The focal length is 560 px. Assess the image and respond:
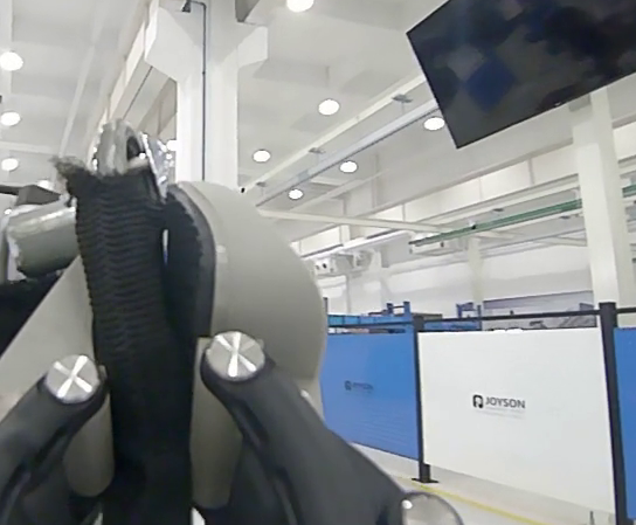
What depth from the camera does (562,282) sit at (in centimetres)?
518.7

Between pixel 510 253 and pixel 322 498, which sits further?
pixel 510 253

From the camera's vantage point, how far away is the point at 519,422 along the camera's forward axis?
3.528m

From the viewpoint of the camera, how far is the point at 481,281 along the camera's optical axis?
5736 millimetres

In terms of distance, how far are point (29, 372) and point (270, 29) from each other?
518.1 cm

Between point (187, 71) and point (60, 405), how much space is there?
178.57 inches

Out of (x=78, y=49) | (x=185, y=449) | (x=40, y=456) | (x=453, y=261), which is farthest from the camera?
(x=453, y=261)

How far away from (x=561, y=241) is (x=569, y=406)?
2270mm

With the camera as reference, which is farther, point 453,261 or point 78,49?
point 453,261

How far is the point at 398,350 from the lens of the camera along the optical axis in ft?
14.131

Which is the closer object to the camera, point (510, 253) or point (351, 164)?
point (510, 253)

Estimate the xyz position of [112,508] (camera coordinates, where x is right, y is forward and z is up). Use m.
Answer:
(-0.037, 0.097, -0.045)

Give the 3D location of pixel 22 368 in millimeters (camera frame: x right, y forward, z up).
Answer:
(-51, 89, -19)

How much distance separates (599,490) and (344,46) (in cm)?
382.2

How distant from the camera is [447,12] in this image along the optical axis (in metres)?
3.622

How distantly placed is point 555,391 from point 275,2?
10.606 ft

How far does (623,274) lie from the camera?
3.266m

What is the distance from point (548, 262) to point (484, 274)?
1.979 feet

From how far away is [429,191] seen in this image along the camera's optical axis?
6.044 metres

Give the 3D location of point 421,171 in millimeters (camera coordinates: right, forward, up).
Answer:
(973, 6089, 916)

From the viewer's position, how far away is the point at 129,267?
9.9 cm

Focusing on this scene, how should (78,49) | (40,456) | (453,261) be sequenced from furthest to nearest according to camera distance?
1. (453,261)
2. (78,49)
3. (40,456)

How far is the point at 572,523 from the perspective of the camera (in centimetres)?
331.9
